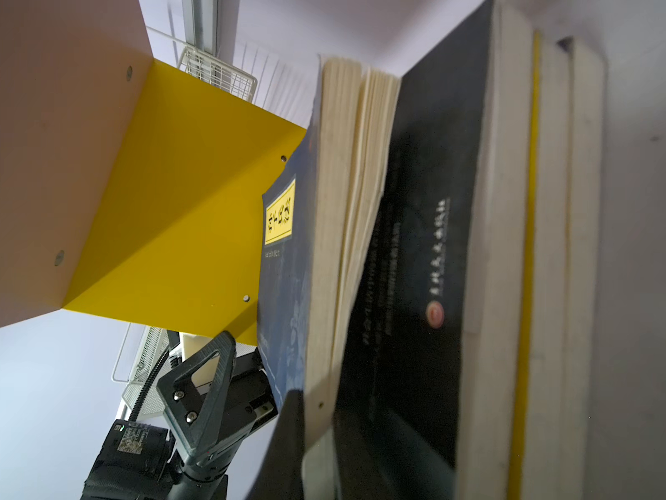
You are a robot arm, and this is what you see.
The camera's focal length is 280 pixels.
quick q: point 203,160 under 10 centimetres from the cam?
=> no
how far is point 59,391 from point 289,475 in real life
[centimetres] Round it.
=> 75 centimetres
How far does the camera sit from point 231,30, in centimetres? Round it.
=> 30 centimetres
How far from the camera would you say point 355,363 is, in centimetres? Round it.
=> 11 centimetres
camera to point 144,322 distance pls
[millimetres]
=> 211 millimetres
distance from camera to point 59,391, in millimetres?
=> 531 millimetres
